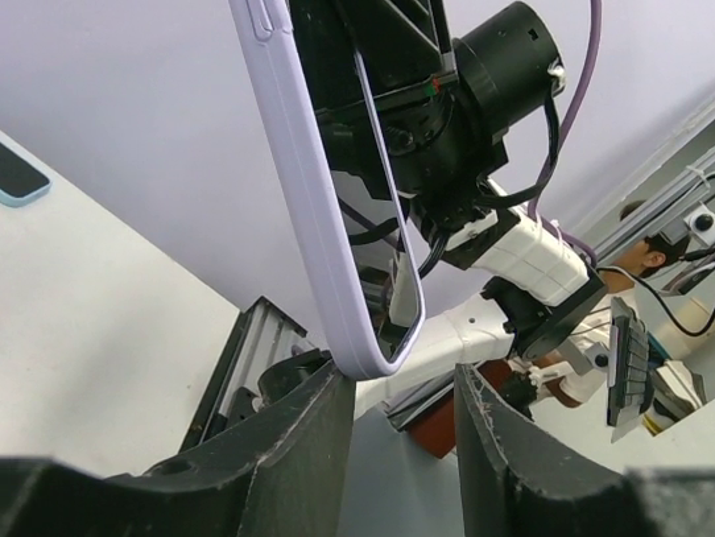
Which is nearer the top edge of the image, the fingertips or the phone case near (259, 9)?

The phone case near (259, 9).

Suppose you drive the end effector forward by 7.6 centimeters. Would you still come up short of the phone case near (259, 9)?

Nope.

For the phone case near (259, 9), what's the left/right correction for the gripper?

Left: 2.9 centimeters.

